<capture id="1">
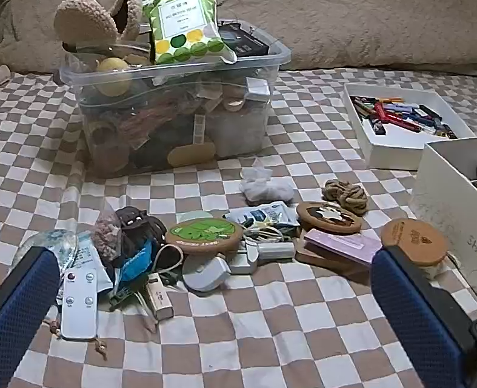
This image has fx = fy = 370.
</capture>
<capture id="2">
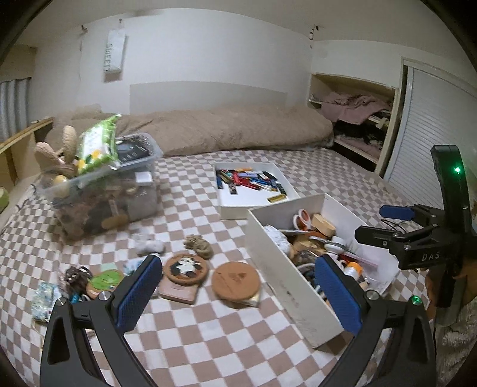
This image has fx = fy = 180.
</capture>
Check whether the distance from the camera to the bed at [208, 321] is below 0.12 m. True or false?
false
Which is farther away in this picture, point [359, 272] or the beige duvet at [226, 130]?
the beige duvet at [226, 130]
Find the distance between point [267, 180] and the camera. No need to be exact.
0.74 m
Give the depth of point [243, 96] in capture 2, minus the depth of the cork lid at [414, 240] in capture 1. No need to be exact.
0.69 m
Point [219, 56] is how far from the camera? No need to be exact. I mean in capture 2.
0.92 m
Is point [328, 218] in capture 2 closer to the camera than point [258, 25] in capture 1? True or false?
true
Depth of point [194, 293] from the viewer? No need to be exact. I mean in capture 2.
0.32 m
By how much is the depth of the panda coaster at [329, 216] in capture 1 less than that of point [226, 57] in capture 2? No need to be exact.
0.43 m
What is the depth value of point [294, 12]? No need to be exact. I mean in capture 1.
1.07 m
